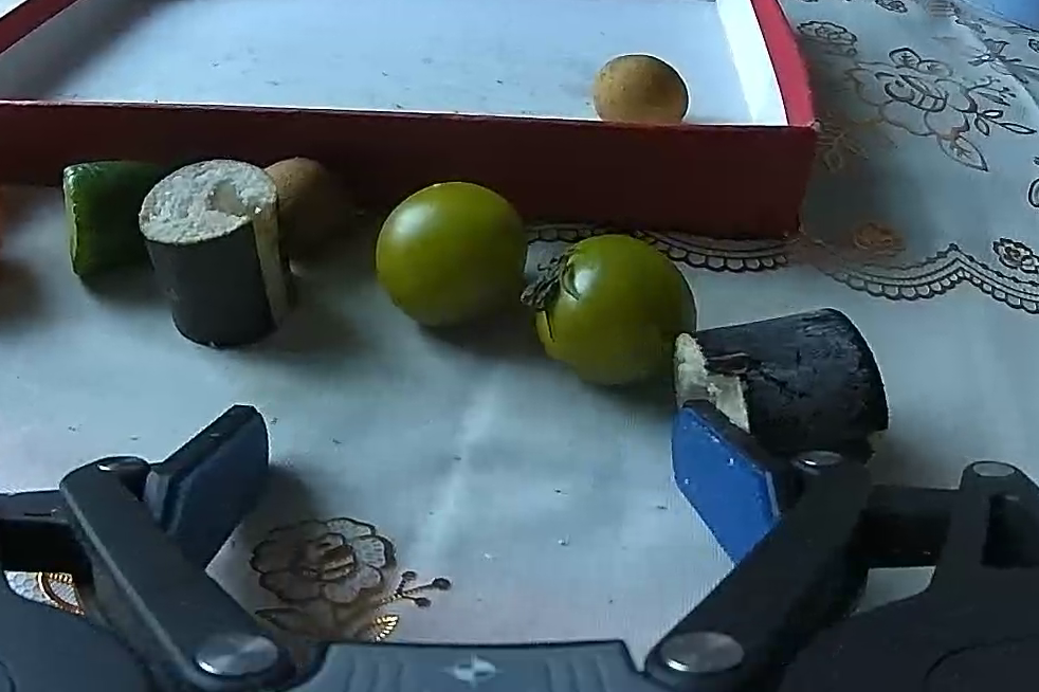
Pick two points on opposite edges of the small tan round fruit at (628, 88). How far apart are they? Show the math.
Real size ≈ 3.0 cm
Edge pixels: (593, 88), (687, 88)
Size in the image = 687 − 593 = 94 px
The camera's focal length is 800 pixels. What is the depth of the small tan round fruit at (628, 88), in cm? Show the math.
Depth = focal length × real size ÷ size in the image = 800 × 3.0 ÷ 94 = 25.5 cm
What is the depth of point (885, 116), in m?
0.28
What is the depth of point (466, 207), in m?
0.18
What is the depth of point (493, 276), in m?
0.18
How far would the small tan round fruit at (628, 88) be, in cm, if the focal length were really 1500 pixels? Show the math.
Depth = focal length × real size ÷ size in the image = 1500 × 3.0 ÷ 94 = 47.9 cm
